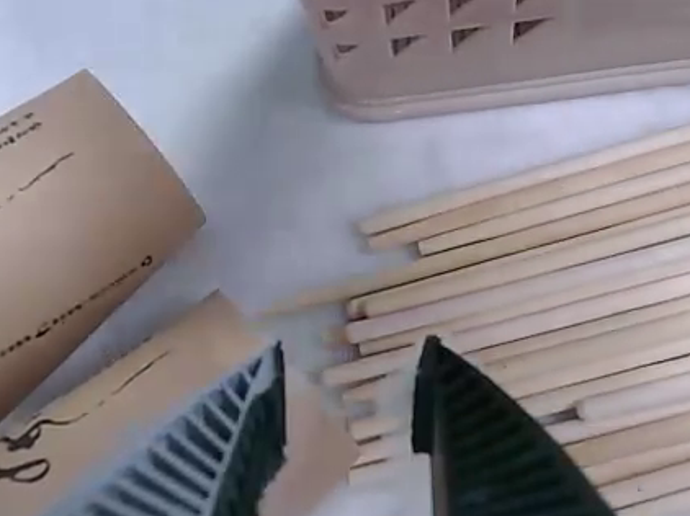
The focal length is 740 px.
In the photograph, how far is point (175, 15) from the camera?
0.245 m

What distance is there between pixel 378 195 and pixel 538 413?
0.074 metres

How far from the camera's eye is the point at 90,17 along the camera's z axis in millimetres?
251

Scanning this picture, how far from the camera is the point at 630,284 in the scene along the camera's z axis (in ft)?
0.635

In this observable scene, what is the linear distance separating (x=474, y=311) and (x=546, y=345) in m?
0.020

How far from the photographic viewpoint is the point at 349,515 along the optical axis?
19.3 cm

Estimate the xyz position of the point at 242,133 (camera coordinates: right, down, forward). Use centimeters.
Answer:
(-3.2, -3.9, 22.9)

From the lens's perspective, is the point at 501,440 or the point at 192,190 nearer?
the point at 501,440

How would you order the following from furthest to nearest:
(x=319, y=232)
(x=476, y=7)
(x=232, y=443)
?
(x=319, y=232) > (x=476, y=7) > (x=232, y=443)

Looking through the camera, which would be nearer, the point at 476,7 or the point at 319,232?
the point at 476,7

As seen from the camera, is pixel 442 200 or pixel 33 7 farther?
pixel 33 7

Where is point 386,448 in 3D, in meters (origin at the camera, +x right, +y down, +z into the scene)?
(0.011, 0.049, 0.195)

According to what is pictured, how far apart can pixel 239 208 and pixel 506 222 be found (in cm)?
7.9

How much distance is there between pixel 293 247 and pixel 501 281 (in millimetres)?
60

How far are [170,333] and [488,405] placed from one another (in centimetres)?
8.0

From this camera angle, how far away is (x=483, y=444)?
0.105 meters

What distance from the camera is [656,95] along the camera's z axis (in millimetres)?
209

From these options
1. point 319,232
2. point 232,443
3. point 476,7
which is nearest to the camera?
point 232,443

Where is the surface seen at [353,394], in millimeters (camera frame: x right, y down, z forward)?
(2, 37, 200)

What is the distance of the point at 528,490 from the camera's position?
0.313 ft

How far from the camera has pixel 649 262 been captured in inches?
7.65

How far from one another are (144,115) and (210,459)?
0.529ft

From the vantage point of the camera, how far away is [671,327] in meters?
0.189
